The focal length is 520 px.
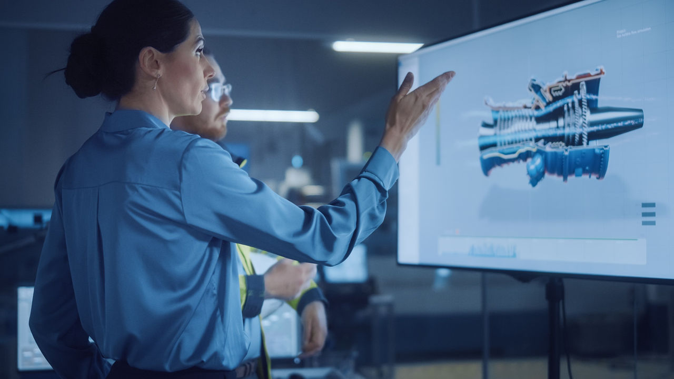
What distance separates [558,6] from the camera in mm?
1314

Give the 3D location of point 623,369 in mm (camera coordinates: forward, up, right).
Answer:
(1821, -636, 1014)

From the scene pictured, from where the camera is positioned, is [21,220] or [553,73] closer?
[553,73]

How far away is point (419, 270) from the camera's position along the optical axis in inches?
134

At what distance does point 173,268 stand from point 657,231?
3.31 feet

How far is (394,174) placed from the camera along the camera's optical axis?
106 cm

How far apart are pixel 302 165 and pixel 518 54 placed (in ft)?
3.73

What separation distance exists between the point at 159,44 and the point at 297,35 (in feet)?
4.11

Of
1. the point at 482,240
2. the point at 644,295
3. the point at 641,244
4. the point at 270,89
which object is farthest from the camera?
the point at 270,89

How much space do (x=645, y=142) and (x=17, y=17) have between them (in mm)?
2171

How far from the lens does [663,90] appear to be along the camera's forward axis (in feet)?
3.62

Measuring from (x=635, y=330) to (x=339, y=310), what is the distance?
4.72 ft

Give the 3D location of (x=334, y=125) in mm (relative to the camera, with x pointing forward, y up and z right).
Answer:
(2355, 293, -11)

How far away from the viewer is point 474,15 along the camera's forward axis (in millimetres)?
2240

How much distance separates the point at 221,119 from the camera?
174 centimetres

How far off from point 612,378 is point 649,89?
4.19 ft

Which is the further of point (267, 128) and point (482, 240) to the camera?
point (267, 128)

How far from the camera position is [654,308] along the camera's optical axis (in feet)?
5.98

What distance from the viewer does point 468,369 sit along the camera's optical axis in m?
4.73

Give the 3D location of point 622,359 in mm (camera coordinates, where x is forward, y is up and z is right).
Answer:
(1827, -602, 1013)

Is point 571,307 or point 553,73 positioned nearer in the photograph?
point 553,73

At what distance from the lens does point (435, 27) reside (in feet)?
7.40

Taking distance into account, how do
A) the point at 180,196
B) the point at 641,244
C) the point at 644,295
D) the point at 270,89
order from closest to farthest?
the point at 180,196
the point at 641,244
the point at 644,295
the point at 270,89
